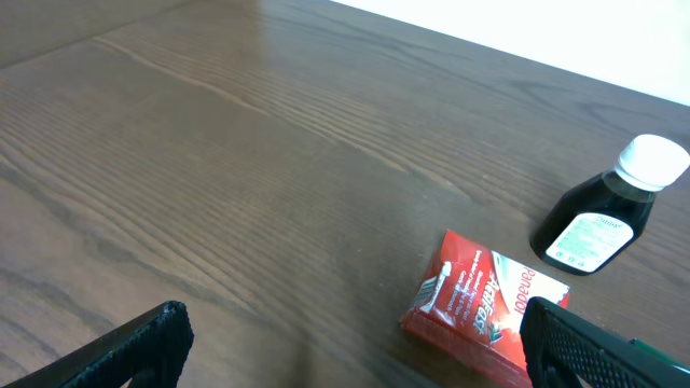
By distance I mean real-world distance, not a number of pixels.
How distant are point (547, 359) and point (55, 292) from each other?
27.8cm

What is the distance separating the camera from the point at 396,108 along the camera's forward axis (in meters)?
0.406

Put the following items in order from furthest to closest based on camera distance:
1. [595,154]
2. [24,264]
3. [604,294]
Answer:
[595,154]
[604,294]
[24,264]

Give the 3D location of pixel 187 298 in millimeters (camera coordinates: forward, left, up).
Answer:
(230, 106, -68)

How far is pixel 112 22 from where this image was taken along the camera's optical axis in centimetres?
49.3

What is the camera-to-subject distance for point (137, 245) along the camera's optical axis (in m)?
0.254

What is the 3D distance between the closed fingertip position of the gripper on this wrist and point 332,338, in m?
0.138

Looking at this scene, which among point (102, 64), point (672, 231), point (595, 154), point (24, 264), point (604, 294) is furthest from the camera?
point (102, 64)

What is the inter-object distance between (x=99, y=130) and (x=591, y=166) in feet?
1.629

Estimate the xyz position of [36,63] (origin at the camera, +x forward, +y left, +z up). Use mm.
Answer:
(405, 364, 154)

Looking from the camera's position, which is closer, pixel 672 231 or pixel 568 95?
pixel 672 231

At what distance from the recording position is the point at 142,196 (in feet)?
0.933

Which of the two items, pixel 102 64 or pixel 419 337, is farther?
pixel 102 64

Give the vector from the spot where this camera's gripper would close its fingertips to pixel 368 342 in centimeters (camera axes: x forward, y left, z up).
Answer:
(12.6, -1.4, -6.0)

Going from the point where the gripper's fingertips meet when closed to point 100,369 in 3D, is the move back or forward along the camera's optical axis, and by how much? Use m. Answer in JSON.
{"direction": "back", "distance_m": 0.032}

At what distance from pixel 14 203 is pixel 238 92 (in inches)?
8.84

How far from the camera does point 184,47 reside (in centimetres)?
46.0

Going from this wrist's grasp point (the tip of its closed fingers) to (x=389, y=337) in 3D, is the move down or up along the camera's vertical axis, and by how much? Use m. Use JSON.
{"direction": "down", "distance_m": 0.058}

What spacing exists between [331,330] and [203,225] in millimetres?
128

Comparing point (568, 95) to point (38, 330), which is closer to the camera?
point (38, 330)

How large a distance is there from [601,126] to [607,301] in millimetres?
257

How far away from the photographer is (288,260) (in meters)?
0.256

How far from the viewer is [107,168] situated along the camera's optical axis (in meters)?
0.302

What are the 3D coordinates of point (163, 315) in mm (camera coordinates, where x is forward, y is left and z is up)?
(84, 44, -29)

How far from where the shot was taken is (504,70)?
0.498 meters

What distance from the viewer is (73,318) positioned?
21.5 centimetres

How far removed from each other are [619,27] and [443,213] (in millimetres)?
406
